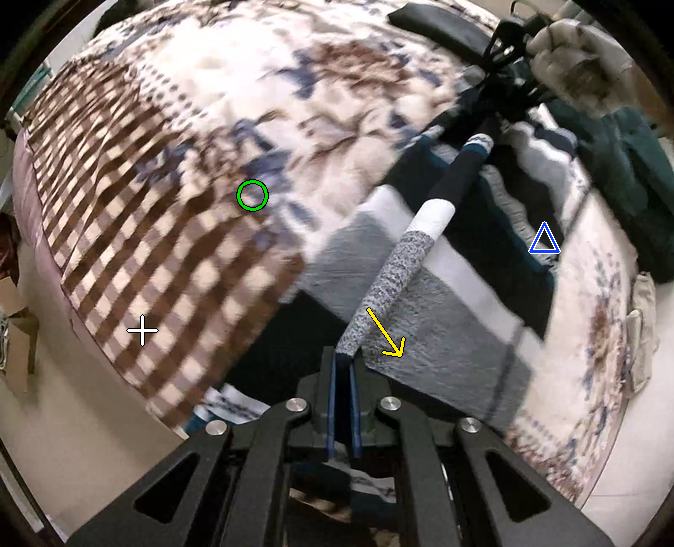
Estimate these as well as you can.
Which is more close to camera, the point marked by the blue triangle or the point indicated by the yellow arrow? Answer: point indicated by the yellow arrow
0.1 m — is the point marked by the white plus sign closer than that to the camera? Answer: no
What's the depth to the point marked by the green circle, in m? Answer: 0.191
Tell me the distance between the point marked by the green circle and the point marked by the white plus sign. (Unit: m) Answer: 0.145
